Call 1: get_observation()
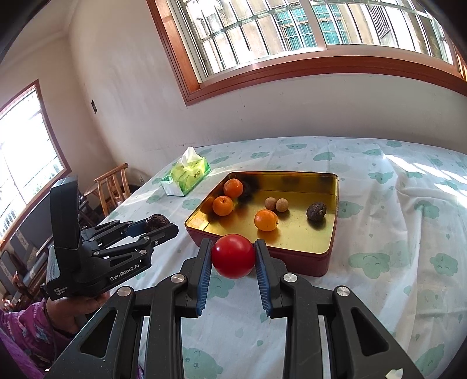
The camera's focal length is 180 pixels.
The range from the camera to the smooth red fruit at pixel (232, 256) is 0.105 meters.
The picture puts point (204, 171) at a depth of 0.539 meters.
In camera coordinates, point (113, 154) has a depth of 2.232 meters.
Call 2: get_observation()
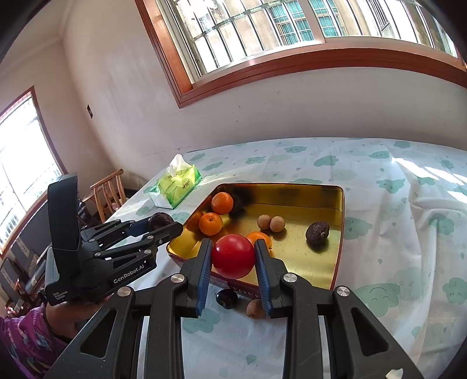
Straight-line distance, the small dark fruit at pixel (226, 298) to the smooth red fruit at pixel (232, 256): 0.125 meters.
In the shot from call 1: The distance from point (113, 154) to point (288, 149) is 2.667 meters.
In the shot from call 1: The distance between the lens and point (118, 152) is 2.040 meters.
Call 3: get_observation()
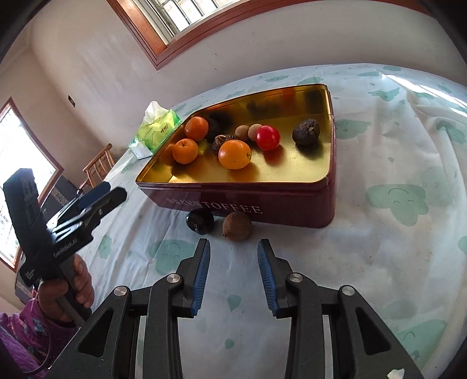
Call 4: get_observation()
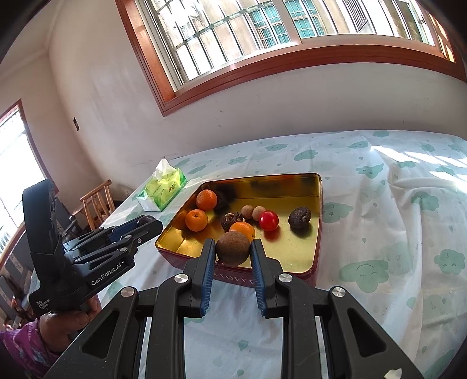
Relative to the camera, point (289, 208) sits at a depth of 0.293 meters.
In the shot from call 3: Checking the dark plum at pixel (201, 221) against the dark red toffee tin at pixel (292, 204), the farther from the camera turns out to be the dark plum.
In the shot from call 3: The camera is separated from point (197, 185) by 0.147 meters.
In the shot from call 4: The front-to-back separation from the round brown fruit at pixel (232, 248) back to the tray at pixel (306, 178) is 0.158 meters.
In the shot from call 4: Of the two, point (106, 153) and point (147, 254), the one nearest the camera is point (147, 254).
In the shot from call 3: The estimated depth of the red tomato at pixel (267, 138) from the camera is 0.196 meters.
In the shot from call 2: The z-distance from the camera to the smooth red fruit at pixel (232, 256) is 0.105 meters.
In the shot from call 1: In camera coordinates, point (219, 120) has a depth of 0.884 meters.
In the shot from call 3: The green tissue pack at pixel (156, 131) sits 0.387 meters from the camera.
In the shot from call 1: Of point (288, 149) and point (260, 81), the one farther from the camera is point (260, 81).
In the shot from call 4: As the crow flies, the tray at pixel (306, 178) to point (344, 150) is 0.210 meters.
